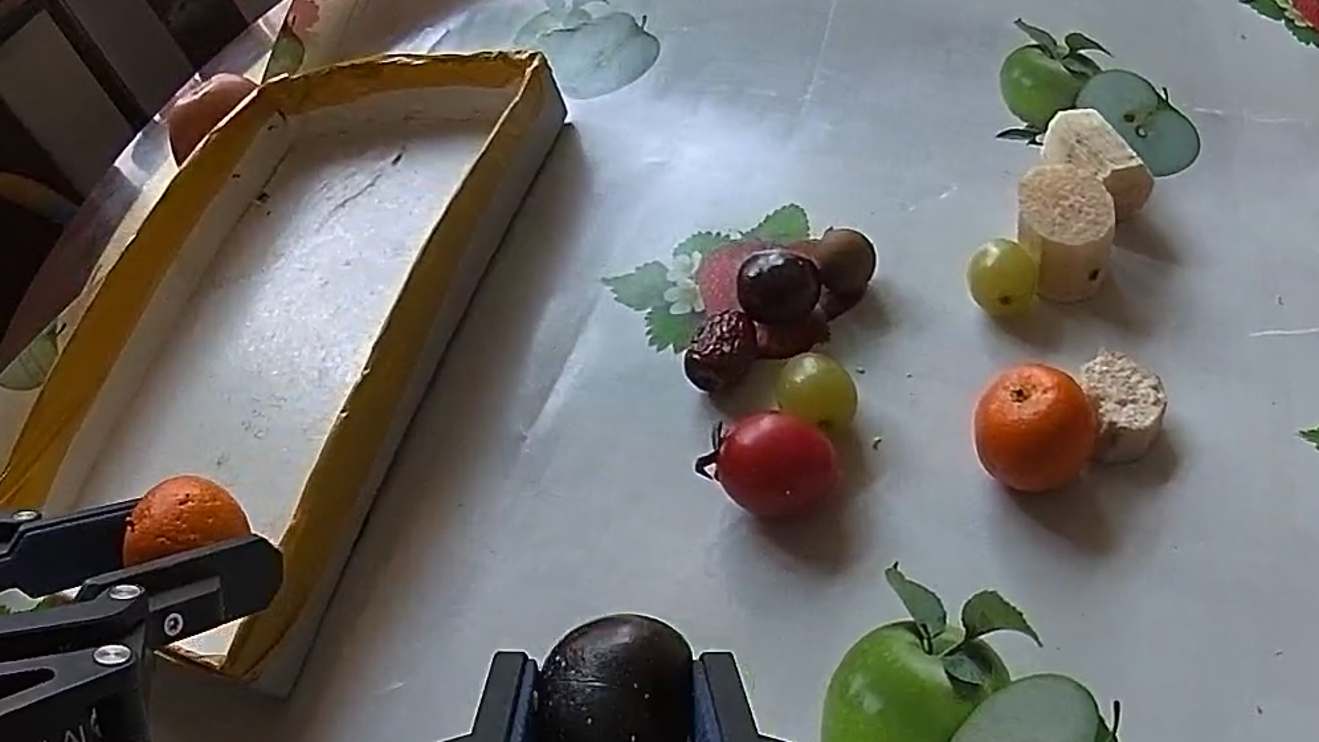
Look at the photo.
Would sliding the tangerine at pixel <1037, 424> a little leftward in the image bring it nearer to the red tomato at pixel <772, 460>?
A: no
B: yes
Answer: B
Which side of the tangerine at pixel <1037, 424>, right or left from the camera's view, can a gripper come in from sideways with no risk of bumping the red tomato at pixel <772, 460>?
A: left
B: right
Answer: B
